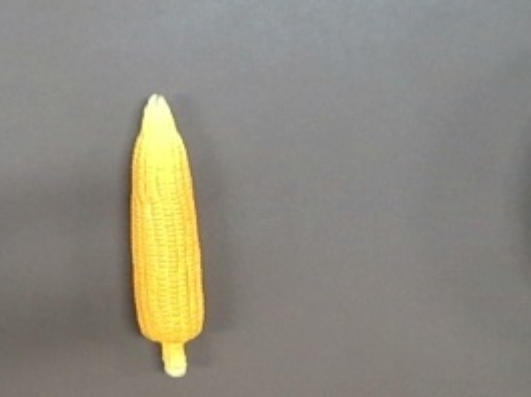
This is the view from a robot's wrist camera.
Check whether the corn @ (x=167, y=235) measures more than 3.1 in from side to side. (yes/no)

No

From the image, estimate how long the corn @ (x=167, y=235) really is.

8.2 in

